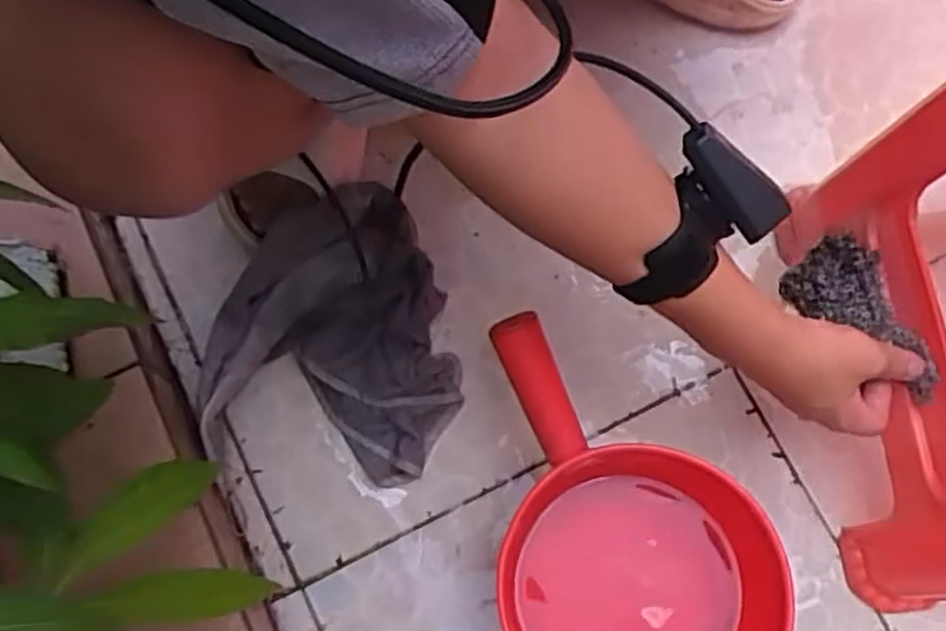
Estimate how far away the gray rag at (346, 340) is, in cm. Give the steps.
Opposite edges: (378, 183), (378, 488)
Physical span ≈ 24.9 cm
Apparent span = 488 - 183 = 305 px
Focal length ≈ 800 px
Distance from the camera = focal length × physical span / apparent span = 800 × 24.9 / 305 = 65.3 cm
